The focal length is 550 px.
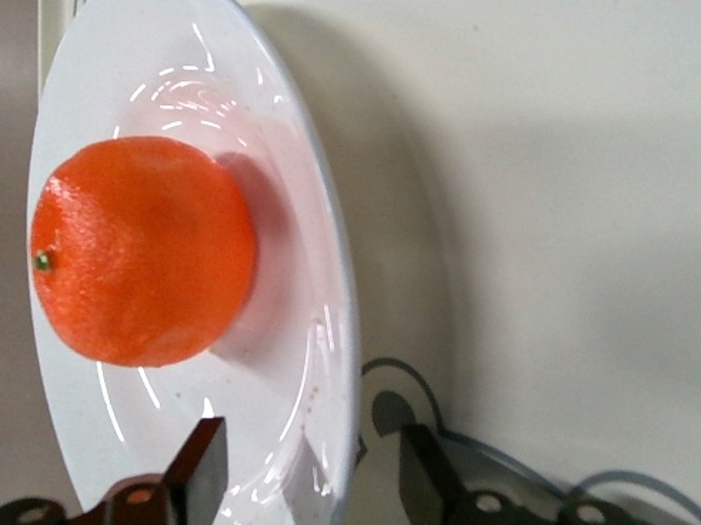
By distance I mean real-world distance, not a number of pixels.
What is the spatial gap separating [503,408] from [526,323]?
0.020m

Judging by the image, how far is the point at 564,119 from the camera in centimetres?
10.5

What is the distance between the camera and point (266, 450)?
0.172 meters

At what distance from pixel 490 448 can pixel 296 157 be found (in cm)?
8.3

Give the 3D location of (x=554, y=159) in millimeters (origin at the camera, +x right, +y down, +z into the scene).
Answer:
(40, -20, 107)

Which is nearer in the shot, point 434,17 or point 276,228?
point 434,17

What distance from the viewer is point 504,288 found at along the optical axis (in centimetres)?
11.8

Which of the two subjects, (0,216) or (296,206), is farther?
(0,216)

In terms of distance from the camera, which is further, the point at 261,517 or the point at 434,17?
the point at 261,517

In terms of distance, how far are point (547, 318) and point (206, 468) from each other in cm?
8.7

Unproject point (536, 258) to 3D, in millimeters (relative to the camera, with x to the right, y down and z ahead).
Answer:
(38, -1, 112)

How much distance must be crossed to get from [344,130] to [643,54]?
0.246 feet

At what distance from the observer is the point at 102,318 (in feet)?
0.488

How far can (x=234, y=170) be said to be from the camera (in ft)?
0.562

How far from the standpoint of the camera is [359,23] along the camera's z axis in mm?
141

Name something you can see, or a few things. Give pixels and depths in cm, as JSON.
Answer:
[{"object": "orange", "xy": [142, 253], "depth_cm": 14.6}, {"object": "plate", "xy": [169, 60], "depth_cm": 17.7}]

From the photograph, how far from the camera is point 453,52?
0.122 metres

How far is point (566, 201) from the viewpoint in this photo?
0.106m
